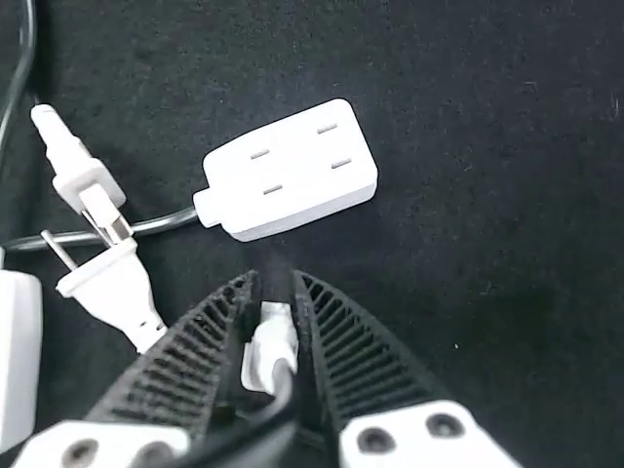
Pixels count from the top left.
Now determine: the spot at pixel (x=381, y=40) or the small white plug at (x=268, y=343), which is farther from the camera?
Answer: Comparing the small white plug at (x=268, y=343) and the spot at pixel (x=381, y=40), the more distant object is the spot at pixel (x=381, y=40).
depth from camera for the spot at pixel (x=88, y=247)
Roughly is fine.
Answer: The spot at pixel (x=88, y=247) is at a depth of 6 inches.
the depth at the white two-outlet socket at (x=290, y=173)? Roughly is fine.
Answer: The white two-outlet socket at (x=290, y=173) sits 6 inches from the camera.
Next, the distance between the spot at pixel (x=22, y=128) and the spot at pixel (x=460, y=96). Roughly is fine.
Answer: The real-world distance between the spot at pixel (x=22, y=128) and the spot at pixel (x=460, y=96) is approximately 6 inches.
